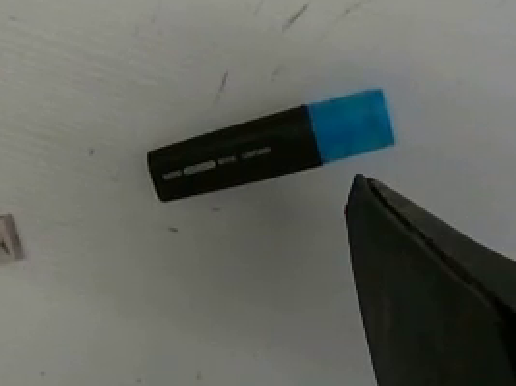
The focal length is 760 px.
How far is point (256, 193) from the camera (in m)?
0.340
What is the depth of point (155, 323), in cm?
35.6
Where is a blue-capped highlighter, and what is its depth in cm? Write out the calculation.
Pixel: (308, 136)
Edges: (152, 175), (388, 116)
Size in the image = √((388 - 152)² + (175 - 116)²) = 243 px
Physical size ≈ 10.3 cm
Depth = focal length × physical size / size in the image = 760 × 10.3 / 243 = 32.2 cm
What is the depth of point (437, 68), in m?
0.324
